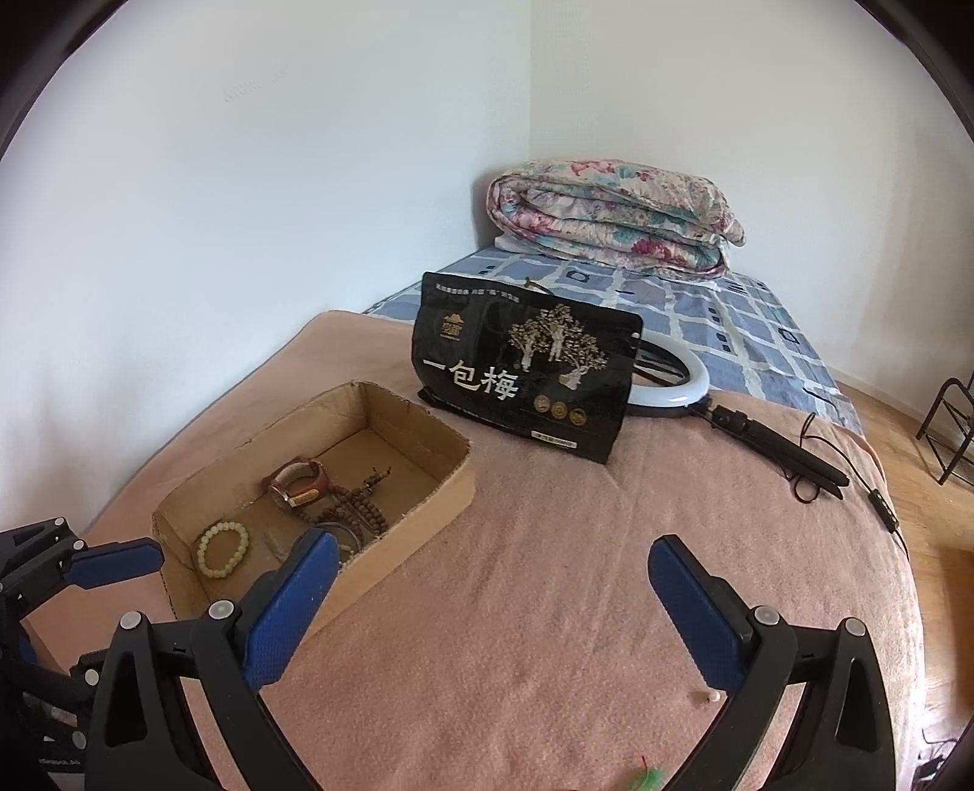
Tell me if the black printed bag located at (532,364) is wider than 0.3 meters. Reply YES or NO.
NO

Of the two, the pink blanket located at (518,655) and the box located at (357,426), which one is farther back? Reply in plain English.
Looks like the box.

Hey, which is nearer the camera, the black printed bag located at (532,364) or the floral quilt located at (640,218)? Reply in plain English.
Should be the black printed bag.

